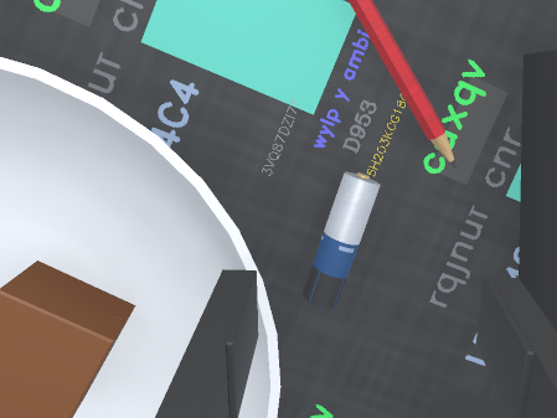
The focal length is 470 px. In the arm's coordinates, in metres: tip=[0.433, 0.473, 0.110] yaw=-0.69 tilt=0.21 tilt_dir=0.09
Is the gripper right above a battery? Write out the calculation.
Battery: pixel (340, 240)
Spot straight below the gripper: (341, 251)
Gap right in the image ≈ -0.001 m
Gap up in the image ≈ 0.004 m
Image right, in the arm's axes = (cos(yaw), sin(yaw)) = (cos(-0.69), sin(-0.69)) = (0.771, -0.637)
Image up, in the arm's axes = (-sin(yaw), cos(yaw)) = (0.637, 0.771)
Move = gap right × image right + gap up × image up = -0.001 × (0.771, -0.637) + 0.004 × (0.637, 0.771) = (0.002, 0.004) m
Goal = tip + move = (0.433, 0.473) + (0.002, 0.004) = (0.435, 0.477) m
Length of the move = √(0.002² + 0.004²) = 0.004 m
Lined up (within 0.02 m)? 0.004 < 0.02, so yes
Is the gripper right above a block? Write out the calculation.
Block: pixel (37, 351)
Spot straight below the gripper: (341, 251)
Gap right in the image ≈ -0.099 m
Gap up in the image ≈ -0.025 m
Image right, in the arm's axes = (cos(yaw), sin(yaw)) = (cos(-0.69), sin(-0.69)) = (0.771, -0.637)
Image up, in the arm's axes = (-sin(yaw), cos(yaw)) = (0.637, 0.771)
Move = gap right × image right + gap up × image up = -0.099 × (0.771, -0.637) + (-0.025) × (0.637, 0.771) = (-0.092, 0.044) m
Goal = tip + move = (0.433, 0.473) + (-0.092, 0.044) = (0.341, 0.517) m
Length of the move = √((-0.092)² + 0.044²) = 0.102 m
Lined up (within 0.02 m)? 0.102 ≥ 0.02, so no
